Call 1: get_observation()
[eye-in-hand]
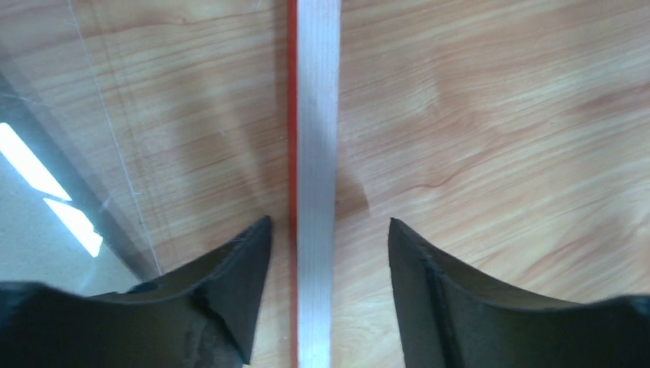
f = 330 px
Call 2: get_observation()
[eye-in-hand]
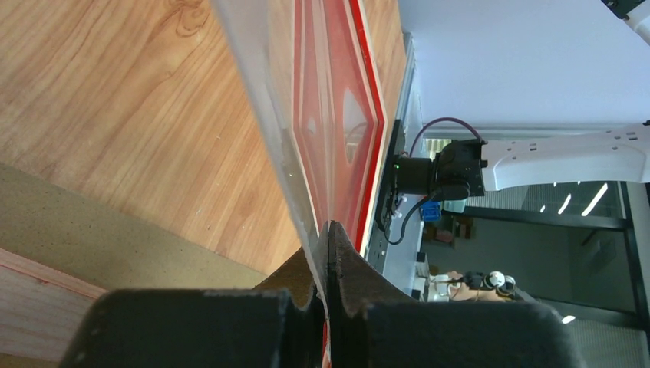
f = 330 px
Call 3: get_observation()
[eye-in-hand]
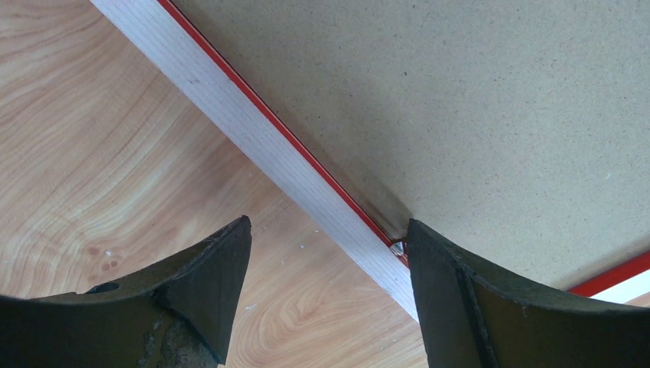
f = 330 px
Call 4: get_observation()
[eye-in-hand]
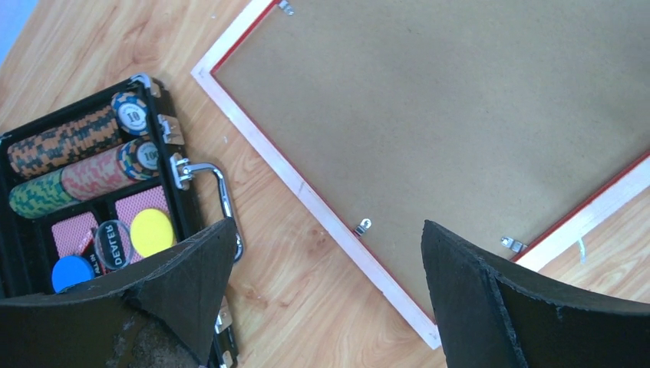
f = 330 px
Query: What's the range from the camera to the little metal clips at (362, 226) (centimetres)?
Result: 29.9
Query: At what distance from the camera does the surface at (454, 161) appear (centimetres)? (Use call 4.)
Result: 28.2
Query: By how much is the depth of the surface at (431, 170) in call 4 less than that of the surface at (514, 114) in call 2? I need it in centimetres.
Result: 50.2
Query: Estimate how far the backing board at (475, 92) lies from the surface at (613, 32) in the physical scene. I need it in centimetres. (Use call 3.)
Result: 5.1
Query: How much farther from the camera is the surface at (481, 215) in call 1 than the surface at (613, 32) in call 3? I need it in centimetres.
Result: 7.2
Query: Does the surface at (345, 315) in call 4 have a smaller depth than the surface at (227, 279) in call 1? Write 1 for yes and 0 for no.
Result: 0
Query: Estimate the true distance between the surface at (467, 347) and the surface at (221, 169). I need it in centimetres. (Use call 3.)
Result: 11.6
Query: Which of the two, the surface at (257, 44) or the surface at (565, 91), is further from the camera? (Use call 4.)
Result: surface at (257, 44)
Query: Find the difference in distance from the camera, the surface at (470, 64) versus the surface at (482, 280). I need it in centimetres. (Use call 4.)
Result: 18.9
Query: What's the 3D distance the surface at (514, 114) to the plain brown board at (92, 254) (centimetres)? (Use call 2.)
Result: 88.1
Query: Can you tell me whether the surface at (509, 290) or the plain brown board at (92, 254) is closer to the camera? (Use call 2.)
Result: plain brown board at (92, 254)
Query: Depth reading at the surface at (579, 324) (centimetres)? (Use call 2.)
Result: 345.4
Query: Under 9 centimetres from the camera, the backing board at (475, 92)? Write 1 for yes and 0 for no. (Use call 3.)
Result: 0
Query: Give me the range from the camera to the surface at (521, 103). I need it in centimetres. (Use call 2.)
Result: 75.7
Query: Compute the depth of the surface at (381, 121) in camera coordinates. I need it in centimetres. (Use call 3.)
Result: 13.0
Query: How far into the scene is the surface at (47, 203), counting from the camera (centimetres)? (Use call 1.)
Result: 12.2
